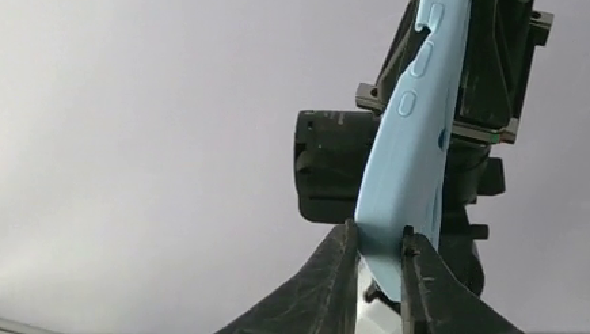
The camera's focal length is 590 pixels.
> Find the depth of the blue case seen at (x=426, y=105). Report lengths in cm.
15.5
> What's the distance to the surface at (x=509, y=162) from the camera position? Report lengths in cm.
67.2
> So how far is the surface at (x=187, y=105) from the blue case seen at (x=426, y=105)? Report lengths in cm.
58.0
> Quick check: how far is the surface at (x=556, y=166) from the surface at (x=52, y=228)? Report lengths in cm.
64.0
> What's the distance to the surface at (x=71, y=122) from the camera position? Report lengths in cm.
74.4
